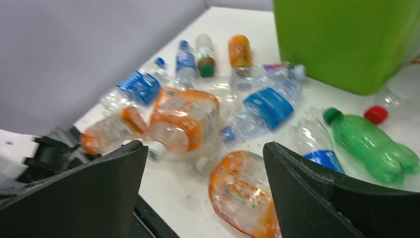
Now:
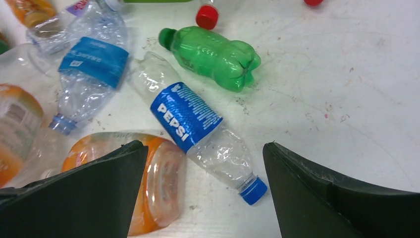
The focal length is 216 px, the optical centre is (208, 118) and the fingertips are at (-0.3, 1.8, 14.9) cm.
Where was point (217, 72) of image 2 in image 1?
[372, 160]
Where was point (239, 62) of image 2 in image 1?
[400, 162]
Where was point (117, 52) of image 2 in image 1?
[287, 107]
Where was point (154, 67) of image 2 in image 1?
[317, 131]
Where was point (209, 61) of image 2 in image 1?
[368, 148]
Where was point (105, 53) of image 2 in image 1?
[279, 104]
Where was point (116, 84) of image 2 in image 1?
[274, 126]
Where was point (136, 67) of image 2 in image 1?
[302, 124]
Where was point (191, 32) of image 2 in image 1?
[356, 120]
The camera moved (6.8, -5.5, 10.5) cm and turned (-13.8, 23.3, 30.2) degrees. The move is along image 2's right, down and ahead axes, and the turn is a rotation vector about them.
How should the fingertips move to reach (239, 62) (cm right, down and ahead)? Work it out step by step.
Same point in image 1: (400, 162)
Lens distortion: small, but the parallax is too slight for a reliable depth
Depth: about 24.7 cm
Right of the camera = (x - centre x) * depth / focal length = (239 - 208) * 24.7 / 216 = 3.5 cm
Down from the camera = (y - centre y) * depth / focal length = (62 - 118) * 24.7 / 216 = -6.4 cm
Offset = (right, down, depth) - fingertips = (3.5, -6.4, 24.7) - (-0.3, 1.8, 14.9) = (3.8, -8.2, 9.8) cm
Between the fingers? no
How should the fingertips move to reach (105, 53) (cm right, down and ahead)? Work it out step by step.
Same point in image 1: (279, 104)
Lens distortion: small
With the camera's turn undone = (279, 104) rotated by (13.8, -23.3, -30.2) degrees = (163, 41)
Disparity in x = 163 - 105 = 58 px
Pixels from centre = 163 - 208 = -45 px
Depth = (focal length * move right - pixels from centre * move ahead) / disparity = (216 * 6.8 - (-45) * 10.5) / 58 = (1468.8 - (-472.5)) / 58 = 1941.3 / 58 = 33.5 cm
Right of the camera: about -16.1 cm
Down from the camera: about -10.1 cm
Offset = (right, down, depth) - fingertips = (-16.1, -10.1, 33.5) - (-0.3, 1.8, 14.9) = (-15.8, -11.9, 18.6) cm
Between the fingers? no
